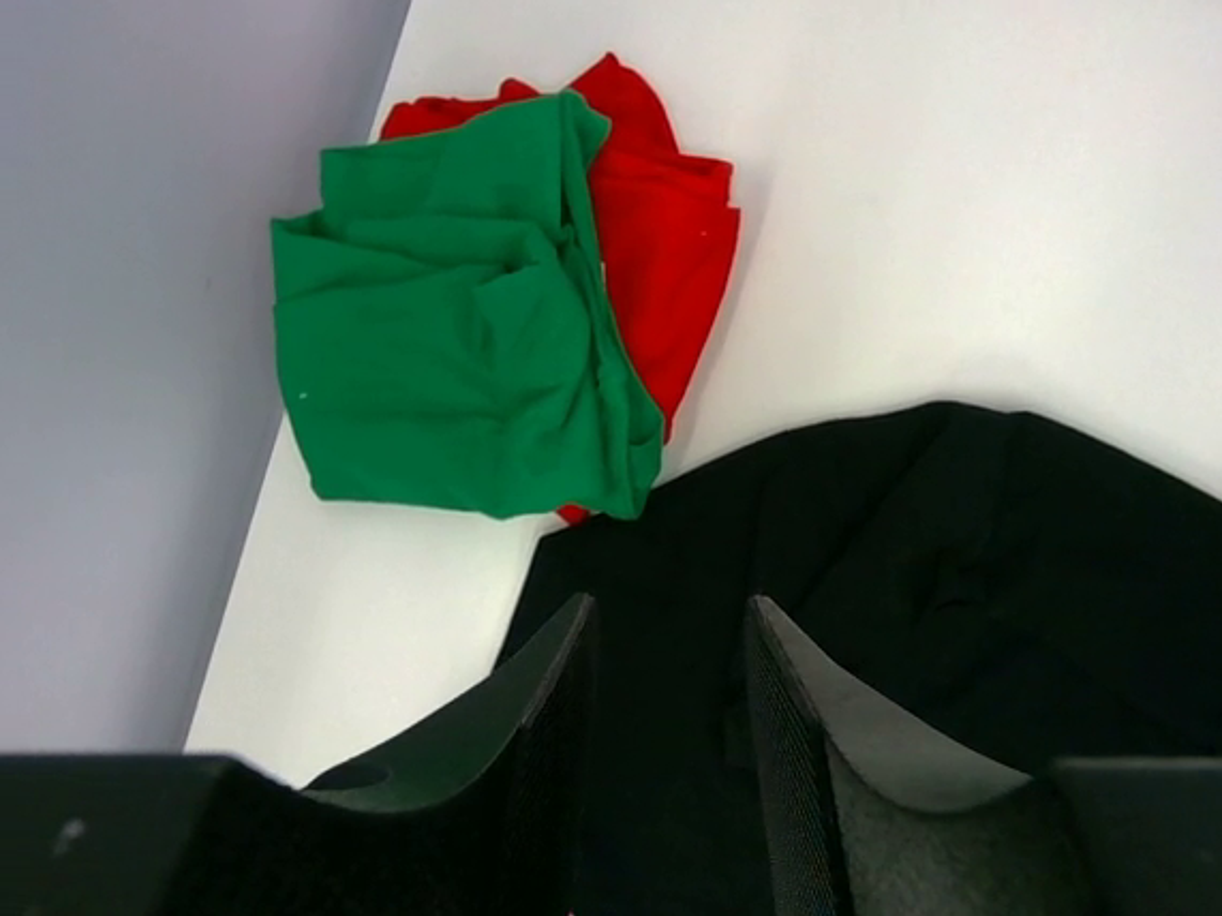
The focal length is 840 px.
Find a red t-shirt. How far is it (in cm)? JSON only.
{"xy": [668, 223], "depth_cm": 43.8}
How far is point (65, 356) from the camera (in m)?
0.42
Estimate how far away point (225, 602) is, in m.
0.55
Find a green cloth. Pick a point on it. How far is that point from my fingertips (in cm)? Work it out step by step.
Where the fingertips would meet: pixel (667, 621), depth ≈ 14.9 cm
Green cloth: pixel (459, 375), depth ≈ 46.5 cm
Forward = object depth - fingertip depth = 46.5 - 14.9 = 31.6 cm
Right of the fingertips ≈ -12.3 cm
Down from the fingertips ≈ -9.7 cm
Straight-line distance = √(forward² + right² + down²) = √(31.6² + (-12.3)² + (-9.7)²) = 35.3 cm
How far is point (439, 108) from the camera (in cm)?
48.0
